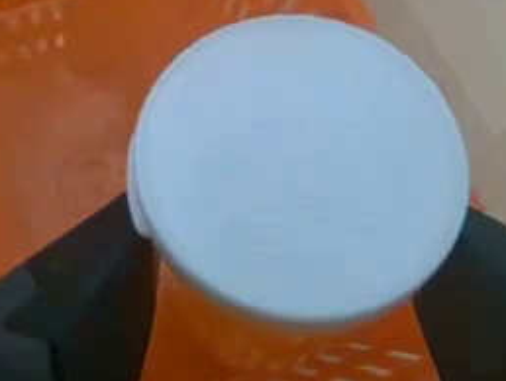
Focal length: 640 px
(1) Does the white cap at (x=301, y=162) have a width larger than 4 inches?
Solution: no
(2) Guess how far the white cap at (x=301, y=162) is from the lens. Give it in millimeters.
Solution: The distance between the lens and the white cap at (x=301, y=162) is 89 millimeters.
